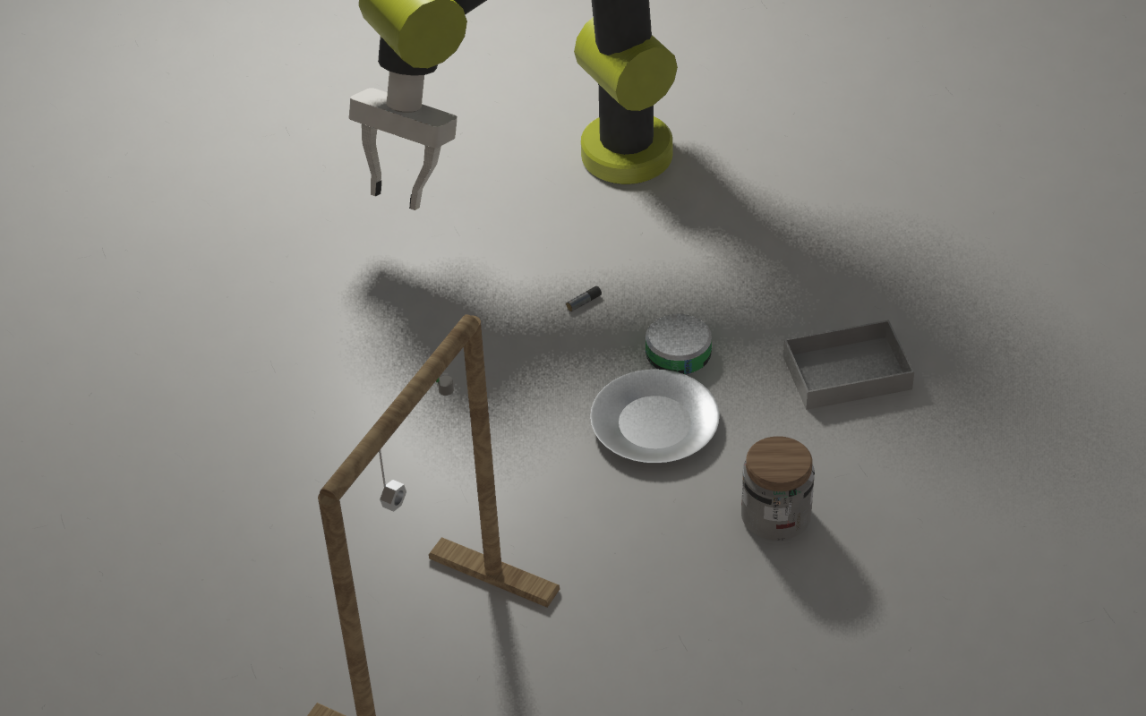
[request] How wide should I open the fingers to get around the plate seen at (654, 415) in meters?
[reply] 0.16 m
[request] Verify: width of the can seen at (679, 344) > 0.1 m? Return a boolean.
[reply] False
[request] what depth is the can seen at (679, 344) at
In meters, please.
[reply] 2.63 m
